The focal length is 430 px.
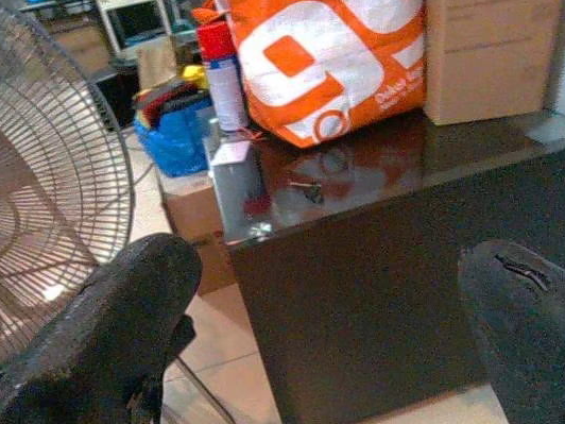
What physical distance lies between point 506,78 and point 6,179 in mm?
680

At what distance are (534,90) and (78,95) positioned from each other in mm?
647

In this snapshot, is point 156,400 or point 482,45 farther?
point 482,45

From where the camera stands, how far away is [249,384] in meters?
0.96

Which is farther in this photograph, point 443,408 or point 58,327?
point 443,408

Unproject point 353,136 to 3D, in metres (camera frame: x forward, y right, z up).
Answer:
(0.707, 0.115, 0.123)

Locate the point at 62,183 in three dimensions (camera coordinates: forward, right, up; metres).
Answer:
(0.502, -0.254, 0.033)

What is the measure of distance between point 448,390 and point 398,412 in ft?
0.38

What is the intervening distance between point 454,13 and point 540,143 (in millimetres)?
219

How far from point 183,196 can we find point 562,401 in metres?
1.12

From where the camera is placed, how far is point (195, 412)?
3.086ft

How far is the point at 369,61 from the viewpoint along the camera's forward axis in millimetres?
651

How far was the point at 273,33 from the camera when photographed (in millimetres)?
624

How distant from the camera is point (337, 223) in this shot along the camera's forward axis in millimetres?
559

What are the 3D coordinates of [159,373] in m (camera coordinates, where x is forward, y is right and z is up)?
(0.081, -0.023, -0.031)

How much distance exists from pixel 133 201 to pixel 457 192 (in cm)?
42.7

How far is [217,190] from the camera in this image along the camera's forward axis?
0.65 metres

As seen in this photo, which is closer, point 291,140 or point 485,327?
point 485,327

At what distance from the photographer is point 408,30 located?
0.64 meters

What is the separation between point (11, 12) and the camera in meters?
0.44

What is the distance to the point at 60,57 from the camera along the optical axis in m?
0.47

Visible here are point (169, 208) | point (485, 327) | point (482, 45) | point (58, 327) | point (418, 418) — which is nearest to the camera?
point (58, 327)

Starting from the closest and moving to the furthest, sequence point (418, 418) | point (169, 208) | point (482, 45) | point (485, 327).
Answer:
1. point (485, 327)
2. point (482, 45)
3. point (418, 418)
4. point (169, 208)
